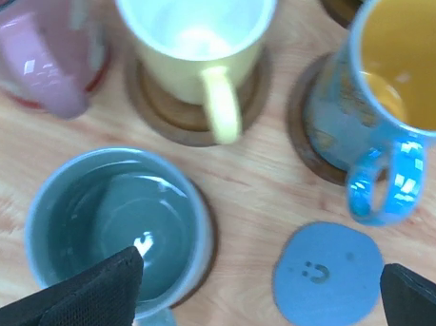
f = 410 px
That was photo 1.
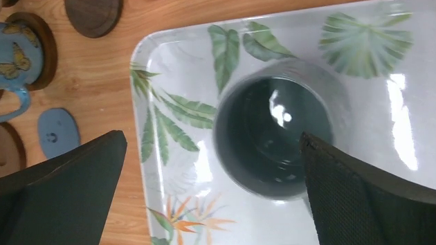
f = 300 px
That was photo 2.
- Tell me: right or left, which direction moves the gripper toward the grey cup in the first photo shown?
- left
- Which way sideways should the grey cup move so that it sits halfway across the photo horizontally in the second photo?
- left
